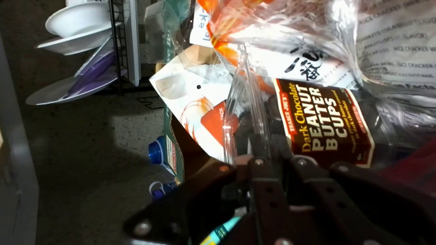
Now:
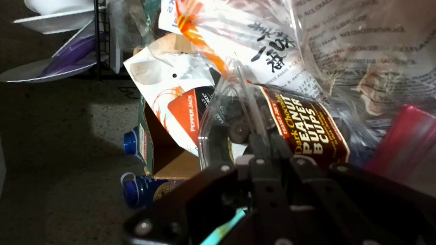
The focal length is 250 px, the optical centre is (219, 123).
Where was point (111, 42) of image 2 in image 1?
[128, 56]
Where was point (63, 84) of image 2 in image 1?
[85, 100]
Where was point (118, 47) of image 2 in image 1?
[136, 60]
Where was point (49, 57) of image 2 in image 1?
[70, 76]
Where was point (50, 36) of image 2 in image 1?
[70, 57]
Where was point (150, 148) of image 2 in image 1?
[180, 159]
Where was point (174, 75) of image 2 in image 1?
[198, 87]
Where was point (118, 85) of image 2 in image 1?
[136, 96]
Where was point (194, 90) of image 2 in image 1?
[224, 102]
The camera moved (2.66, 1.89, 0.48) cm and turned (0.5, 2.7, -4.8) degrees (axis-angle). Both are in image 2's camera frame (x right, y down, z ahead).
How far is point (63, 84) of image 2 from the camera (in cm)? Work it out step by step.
Match in image 1: (85, 100)
Lens distortion: small
Without the rotation = (85, 100) rotated by (-0.5, -2.7, 4.8) degrees = (72, 90)
Parallax in x = 72 - 63 = 9 px, too small to triangulate
Depth by eye ≈ 87.5 cm
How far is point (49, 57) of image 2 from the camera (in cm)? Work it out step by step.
Match in image 1: (70, 76)
Lens distortion: small
Without the rotation = (70, 76) rotated by (-0.5, -2.7, 4.8) degrees = (58, 64)
Parallax in x = 58 - 49 = 9 px, too small to triangulate
Depth by eye ≈ 81.9 cm
